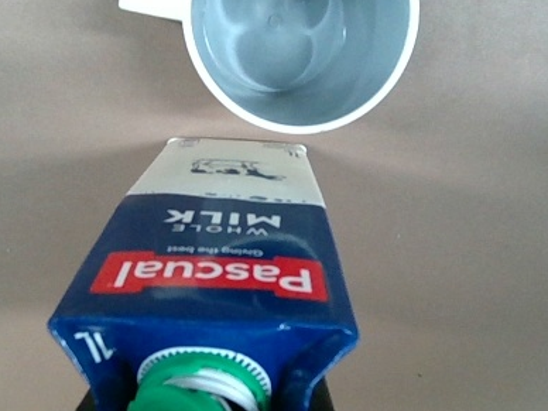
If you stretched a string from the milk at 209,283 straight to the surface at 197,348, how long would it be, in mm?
16 millimeters
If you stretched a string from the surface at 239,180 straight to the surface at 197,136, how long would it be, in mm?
105 millimeters
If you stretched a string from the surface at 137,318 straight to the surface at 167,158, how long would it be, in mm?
134 millimeters
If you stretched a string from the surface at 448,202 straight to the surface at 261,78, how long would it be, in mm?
129 millimeters
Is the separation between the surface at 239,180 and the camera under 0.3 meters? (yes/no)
yes
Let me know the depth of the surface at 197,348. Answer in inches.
4.3 inches
